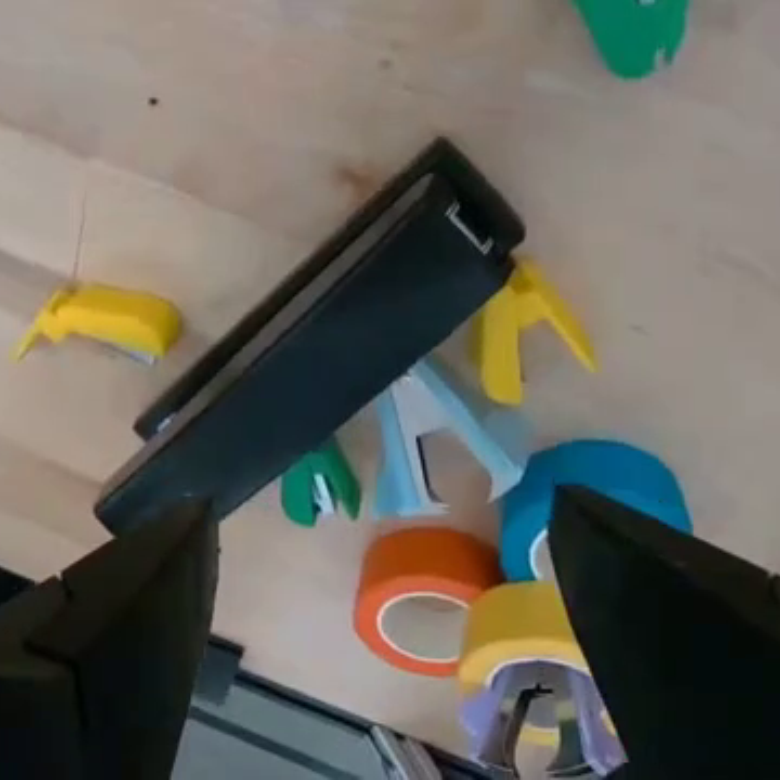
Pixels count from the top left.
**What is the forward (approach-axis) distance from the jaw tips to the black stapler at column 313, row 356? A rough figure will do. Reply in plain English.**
The forward distance from the fingertips along the gripper's axis to the black stapler at column 313, row 356 is 8 centimetres.

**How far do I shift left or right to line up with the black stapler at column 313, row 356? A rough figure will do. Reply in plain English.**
The left-right offset of the black stapler at column 313, row 356 with respect to the end effector is 1 centimetre left.

